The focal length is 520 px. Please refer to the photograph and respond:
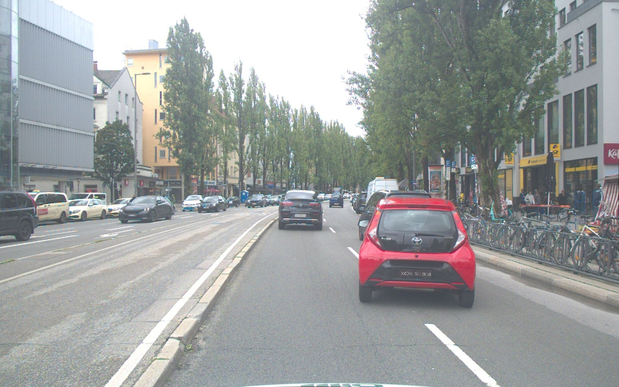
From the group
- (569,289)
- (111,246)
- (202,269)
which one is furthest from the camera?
(111,246)

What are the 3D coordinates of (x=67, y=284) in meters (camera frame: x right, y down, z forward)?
(-3.88, 1.41, 8.18)

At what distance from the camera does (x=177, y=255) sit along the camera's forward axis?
11.9m

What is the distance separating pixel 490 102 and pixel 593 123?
565 inches

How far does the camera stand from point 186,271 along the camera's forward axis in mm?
9443

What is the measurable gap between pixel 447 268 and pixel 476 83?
21154 millimetres

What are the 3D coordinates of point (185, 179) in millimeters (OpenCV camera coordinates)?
(-18275, -1470, 73784)

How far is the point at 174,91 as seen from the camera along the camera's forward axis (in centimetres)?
7180

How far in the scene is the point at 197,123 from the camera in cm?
7379

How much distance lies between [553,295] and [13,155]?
42.6 meters

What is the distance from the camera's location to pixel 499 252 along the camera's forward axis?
13212 millimetres

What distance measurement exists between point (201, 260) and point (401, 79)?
73.7 ft

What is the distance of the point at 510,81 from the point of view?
82.1ft

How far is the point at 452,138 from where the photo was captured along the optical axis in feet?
104

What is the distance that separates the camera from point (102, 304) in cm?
670

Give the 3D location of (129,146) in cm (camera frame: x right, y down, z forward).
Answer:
(-2450, -553, 6883)

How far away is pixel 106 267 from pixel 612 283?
8.98m

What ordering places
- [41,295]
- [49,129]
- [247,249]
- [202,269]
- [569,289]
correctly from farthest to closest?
[49,129] > [247,249] > [202,269] > [569,289] > [41,295]

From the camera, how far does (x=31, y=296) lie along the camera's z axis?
7.22m

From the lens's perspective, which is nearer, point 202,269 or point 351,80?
point 202,269

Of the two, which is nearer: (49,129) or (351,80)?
(351,80)

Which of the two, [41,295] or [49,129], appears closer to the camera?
[41,295]

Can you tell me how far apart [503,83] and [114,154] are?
5444cm
